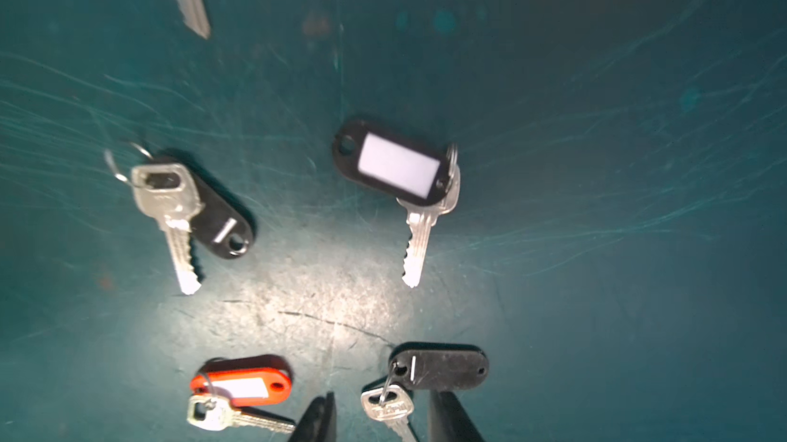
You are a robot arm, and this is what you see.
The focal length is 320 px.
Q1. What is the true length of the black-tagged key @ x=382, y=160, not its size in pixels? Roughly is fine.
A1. 5 centimeters.

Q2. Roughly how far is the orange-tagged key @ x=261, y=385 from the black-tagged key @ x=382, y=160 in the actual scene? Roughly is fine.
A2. 11 centimeters.

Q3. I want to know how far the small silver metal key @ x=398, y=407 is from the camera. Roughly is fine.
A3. 16 centimeters.

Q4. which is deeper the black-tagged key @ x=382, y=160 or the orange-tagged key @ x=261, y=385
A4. The orange-tagged key.

